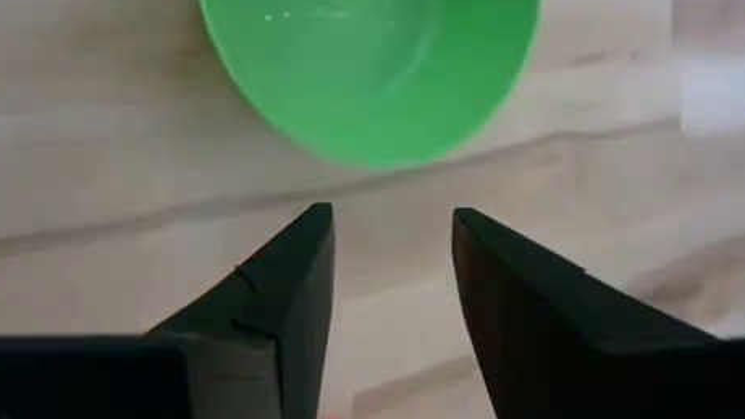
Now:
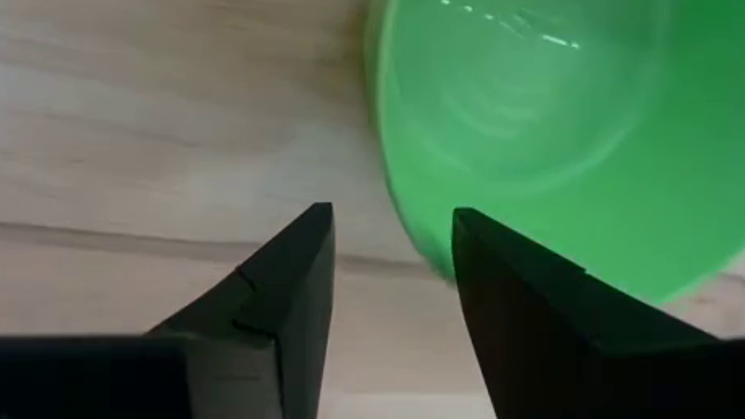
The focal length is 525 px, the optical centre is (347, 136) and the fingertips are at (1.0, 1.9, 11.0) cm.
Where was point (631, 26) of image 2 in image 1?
out of view
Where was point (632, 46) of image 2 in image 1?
out of view
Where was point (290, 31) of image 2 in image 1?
[148, 37]
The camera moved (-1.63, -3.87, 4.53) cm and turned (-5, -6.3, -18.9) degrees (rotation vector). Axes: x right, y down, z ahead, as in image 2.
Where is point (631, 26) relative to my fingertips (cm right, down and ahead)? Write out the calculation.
Match in image 1: out of view, so can't triangulate
Depth by eye ≈ 15.0 cm
Right of the camera = (x - centre x) * depth / focal length = (631 - 347) * 15.0 / 525 = 8.1 cm
Down from the camera = (y - centre y) * depth / focal length = (26 - 136) * 15.0 / 525 = -3.1 cm
Offset = (right, down, depth) - fingertips = (8.1, -3.1, 15.0) - (1.0, 1.9, 11.0) = (7.1, -5.0, 4.0) cm
Between the fingers? no
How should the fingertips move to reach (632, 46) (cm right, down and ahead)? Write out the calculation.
Match in image 1: out of view, so can't triangulate
Depth by eye ≈ 15.2 cm
Right of the camera = (x - centre x) * depth / focal length = (632 - 347) * 15.2 / 525 = 8.3 cm
Down from the camera = (y - centre y) * depth / focal length = (46 - 136) * 15.2 / 525 = -2.6 cm
Offset = (right, down, depth) - fingertips = (8.3, -2.6, 15.2) - (1.0, 1.9, 11.0) = (7.3, -4.5, 4.2) cm
Between the fingers? no
